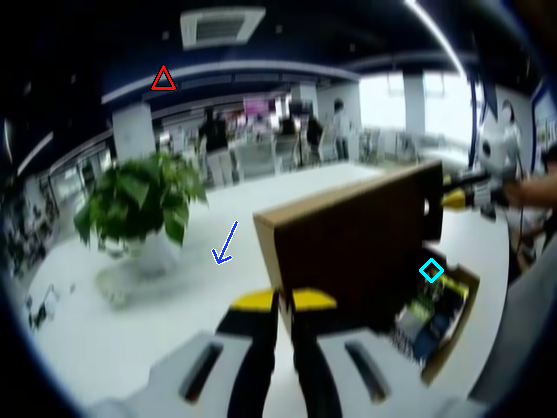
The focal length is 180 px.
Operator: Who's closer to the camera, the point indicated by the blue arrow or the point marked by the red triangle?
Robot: the point indicated by the blue arrow
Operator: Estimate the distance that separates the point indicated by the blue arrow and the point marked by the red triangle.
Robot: 13.6 feet
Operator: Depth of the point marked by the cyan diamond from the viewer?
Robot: 0.8 feet
